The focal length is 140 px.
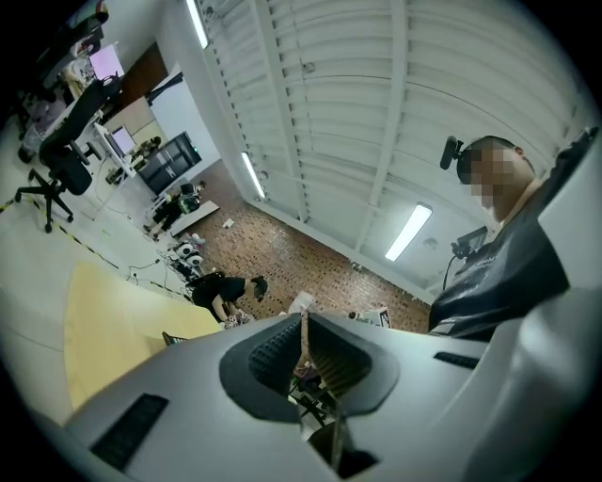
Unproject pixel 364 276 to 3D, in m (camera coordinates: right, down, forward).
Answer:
(1.191, 0.652, 2.664)

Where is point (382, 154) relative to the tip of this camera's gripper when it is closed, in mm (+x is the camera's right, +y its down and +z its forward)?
(838, -1014, 1181)

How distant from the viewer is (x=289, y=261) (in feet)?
10.028

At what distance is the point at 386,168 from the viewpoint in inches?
54.98

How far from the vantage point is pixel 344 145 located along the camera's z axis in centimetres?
165.2

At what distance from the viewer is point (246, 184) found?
387.4 centimetres

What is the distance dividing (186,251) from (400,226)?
14.817 ft

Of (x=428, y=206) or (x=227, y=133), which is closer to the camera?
(x=428, y=206)

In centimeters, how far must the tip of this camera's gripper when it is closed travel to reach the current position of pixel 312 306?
262.8

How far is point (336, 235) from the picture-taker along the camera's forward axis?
3322mm

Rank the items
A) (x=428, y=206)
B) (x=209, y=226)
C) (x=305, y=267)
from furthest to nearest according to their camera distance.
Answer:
1. (x=209, y=226)
2. (x=305, y=267)
3. (x=428, y=206)

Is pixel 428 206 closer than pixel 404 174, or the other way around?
pixel 428 206

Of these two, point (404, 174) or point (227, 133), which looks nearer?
point (404, 174)

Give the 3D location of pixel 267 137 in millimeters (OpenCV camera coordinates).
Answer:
(-697, -2014, 2320)

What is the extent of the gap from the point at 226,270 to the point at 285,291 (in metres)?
1.551

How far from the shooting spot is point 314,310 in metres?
2.450

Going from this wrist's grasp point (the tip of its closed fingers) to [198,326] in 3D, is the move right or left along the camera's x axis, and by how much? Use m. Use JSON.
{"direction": "left", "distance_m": 0.418}

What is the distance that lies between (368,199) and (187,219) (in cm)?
506.8

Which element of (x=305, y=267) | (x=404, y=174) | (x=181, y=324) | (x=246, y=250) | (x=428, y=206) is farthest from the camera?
(x=246, y=250)

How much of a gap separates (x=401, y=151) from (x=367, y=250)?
6.780ft

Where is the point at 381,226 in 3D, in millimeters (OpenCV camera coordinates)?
(1332, -293, 2282)

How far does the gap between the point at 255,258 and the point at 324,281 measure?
1.649 m

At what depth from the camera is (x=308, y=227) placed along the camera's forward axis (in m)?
3.491

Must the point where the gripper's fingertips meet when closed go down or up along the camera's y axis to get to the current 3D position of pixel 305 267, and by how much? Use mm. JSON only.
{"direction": "down", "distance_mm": 456}

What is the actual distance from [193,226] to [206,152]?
482.1 centimetres

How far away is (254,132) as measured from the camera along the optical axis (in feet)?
7.780

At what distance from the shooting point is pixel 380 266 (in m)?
2.720
